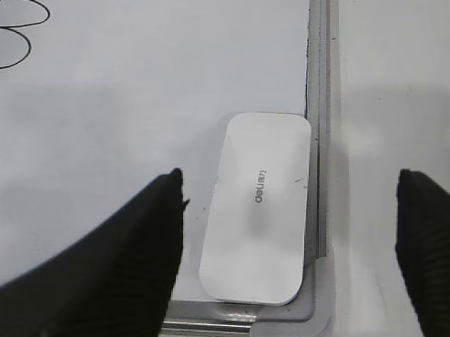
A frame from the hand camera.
(1) Is the breadth of the eraser smaller than 2.8 centimeters? Reply YES or NO.
Solution: NO
(2) Whats the length of the eraser
(Unit: cm) Round it.
Solution: 13
(3) What is the distance between the camera and the eraser in cm? Round it.
Solution: 29
